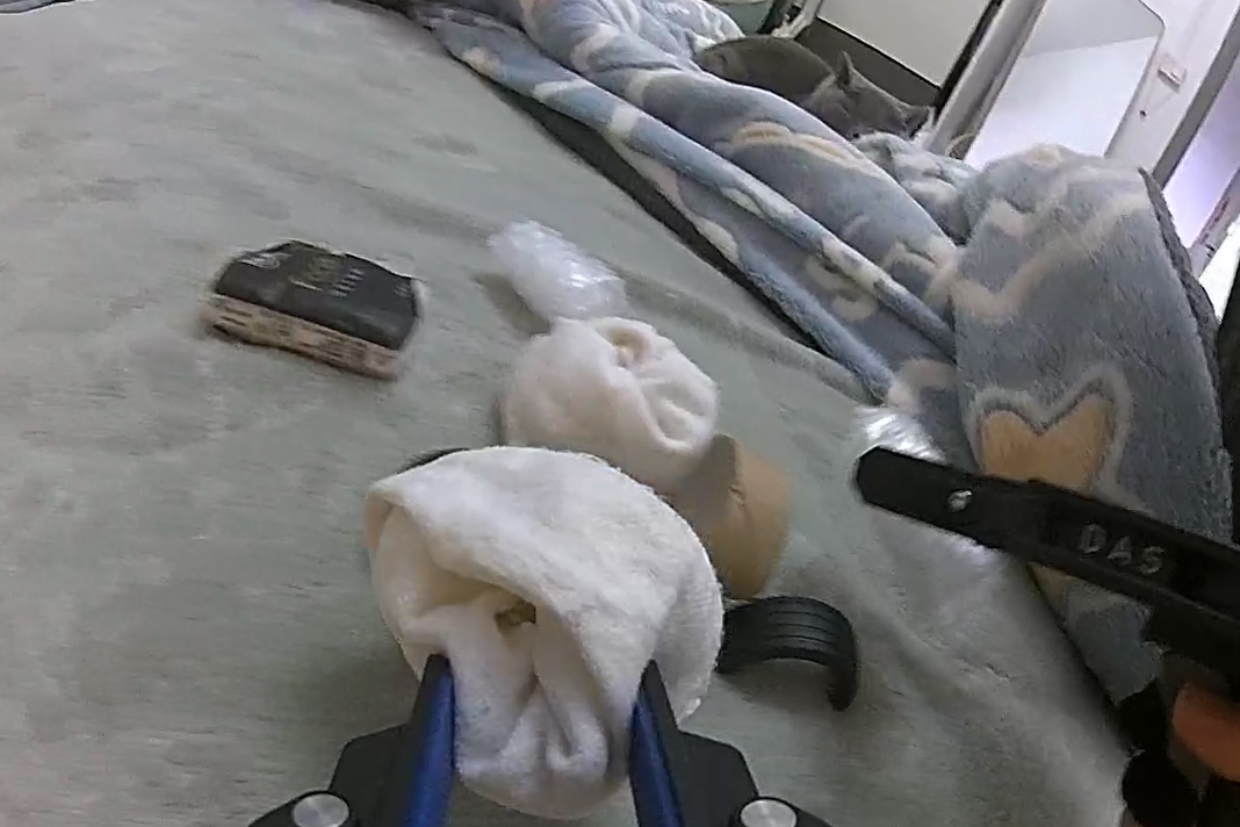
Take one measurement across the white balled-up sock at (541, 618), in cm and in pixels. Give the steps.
Actual size ~ 4.9 cm
Edge pixels: (450, 663), (700, 542)
Size in the image = sqrt((700 - 450)**2 + (663 - 542)**2) = 278 px
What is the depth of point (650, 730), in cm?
9.9
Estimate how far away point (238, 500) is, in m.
0.186
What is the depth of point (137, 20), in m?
0.483
